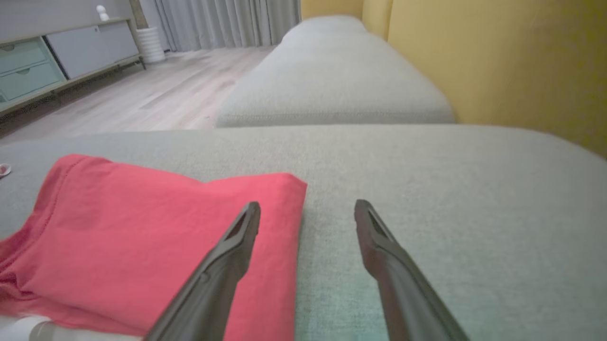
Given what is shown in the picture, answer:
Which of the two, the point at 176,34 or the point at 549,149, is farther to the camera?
the point at 176,34

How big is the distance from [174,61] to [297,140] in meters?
3.142

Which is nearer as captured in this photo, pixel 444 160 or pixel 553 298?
pixel 553 298

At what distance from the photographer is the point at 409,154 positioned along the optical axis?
27.3 cm

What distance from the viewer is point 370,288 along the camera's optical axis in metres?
0.150

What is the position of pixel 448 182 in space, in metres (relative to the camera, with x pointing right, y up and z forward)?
(0.142, 0.007, 0.230)

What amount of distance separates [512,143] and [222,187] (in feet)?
1.226

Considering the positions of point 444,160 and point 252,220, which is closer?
point 252,220

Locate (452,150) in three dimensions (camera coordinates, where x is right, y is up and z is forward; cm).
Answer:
(18.0, 4.8, 28.1)

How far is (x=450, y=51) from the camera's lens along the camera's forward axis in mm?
563

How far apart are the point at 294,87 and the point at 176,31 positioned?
3606 mm

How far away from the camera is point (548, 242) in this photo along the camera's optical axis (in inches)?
6.56

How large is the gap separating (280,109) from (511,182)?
0.419 metres

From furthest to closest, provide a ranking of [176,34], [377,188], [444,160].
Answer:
[176,34] > [444,160] > [377,188]

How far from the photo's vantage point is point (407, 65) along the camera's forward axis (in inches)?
26.96

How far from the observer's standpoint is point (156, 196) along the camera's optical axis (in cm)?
16.6

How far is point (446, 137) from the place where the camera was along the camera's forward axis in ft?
1.040

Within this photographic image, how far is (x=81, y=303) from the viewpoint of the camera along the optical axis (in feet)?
0.390

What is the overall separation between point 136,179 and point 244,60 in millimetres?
2705

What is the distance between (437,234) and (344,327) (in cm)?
10.3

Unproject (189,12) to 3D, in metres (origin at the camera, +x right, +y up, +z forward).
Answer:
(-1.489, 2.312, 2.962)

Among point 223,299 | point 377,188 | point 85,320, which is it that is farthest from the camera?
point 377,188

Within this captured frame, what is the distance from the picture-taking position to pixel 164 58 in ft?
9.048
